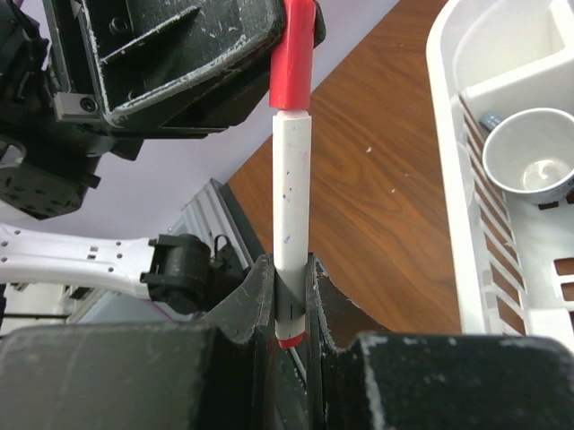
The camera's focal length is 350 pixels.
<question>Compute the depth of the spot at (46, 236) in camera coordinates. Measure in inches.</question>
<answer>I'd estimate 15.7 inches.</answer>
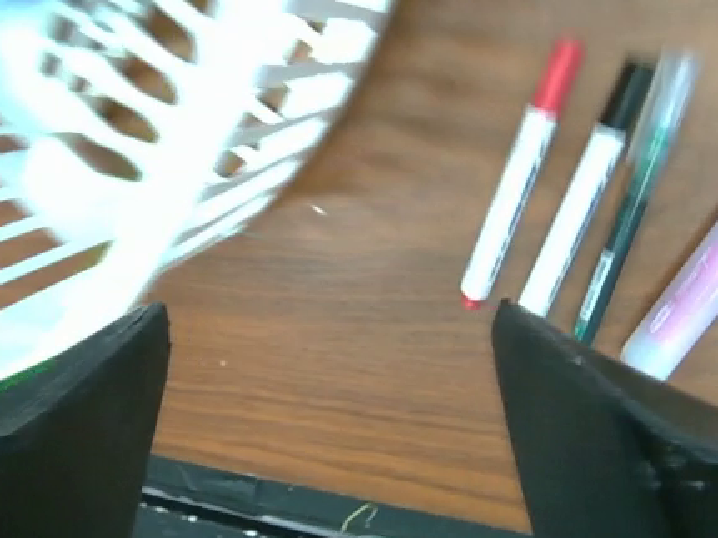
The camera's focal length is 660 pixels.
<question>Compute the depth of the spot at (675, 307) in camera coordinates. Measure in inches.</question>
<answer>I'd estimate 10.5 inches.</answer>
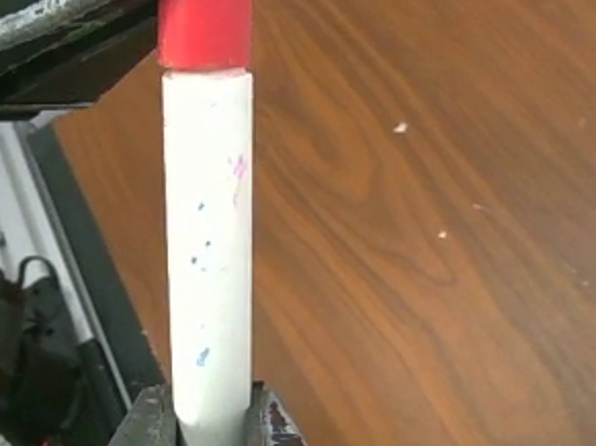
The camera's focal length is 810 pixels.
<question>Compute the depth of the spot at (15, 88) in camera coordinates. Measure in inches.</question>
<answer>I'd estimate 6.1 inches.</answer>
